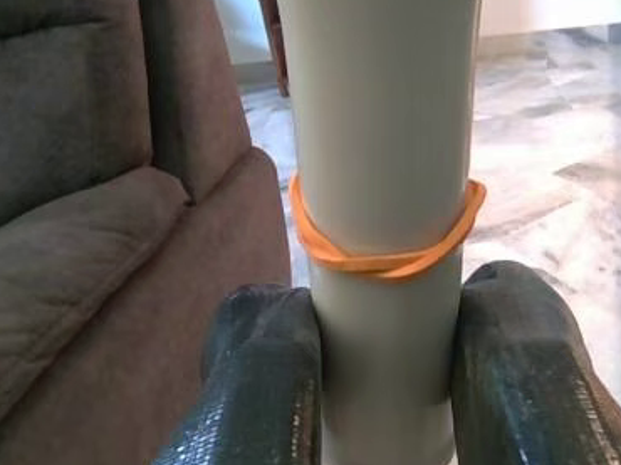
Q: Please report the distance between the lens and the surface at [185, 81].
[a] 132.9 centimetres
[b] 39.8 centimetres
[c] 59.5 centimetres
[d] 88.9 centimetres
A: d
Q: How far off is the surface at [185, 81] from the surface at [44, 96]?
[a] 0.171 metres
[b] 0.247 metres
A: a
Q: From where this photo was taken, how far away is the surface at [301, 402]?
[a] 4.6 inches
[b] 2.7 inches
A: b
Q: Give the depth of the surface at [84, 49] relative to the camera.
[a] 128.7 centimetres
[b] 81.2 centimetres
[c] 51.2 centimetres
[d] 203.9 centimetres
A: b
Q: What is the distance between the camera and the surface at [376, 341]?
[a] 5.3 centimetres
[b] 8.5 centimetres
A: b
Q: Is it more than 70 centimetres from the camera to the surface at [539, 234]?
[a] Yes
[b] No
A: a
